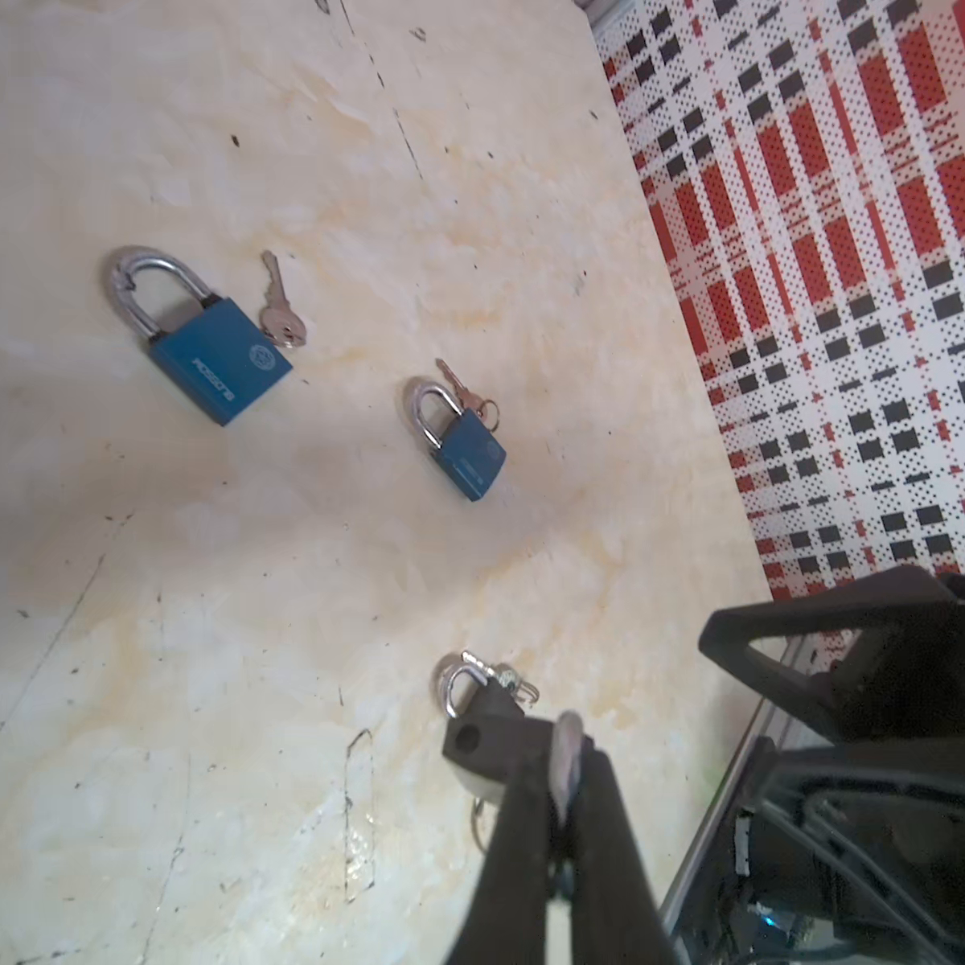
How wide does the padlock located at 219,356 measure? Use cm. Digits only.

3.4

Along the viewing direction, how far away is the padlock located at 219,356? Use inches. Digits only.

8.1

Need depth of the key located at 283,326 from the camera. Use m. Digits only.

0.243

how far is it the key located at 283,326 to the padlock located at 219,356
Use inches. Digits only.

1.6

